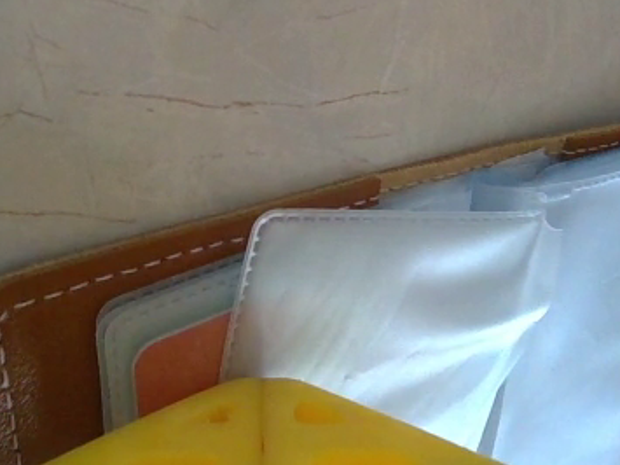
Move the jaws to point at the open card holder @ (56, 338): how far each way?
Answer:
0.023 metres to the left, 0.021 metres up.
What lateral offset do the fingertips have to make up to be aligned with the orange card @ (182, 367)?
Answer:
0.010 metres to the left.
